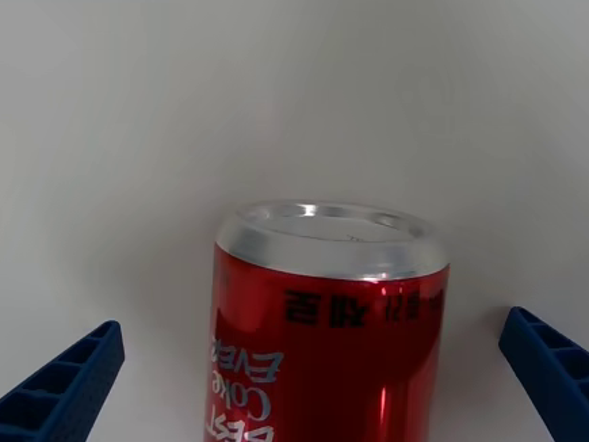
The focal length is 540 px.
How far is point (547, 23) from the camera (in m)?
0.129
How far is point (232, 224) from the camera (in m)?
0.144
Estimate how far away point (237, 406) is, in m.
0.105
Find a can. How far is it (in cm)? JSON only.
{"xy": [322, 407], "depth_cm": 9.9}
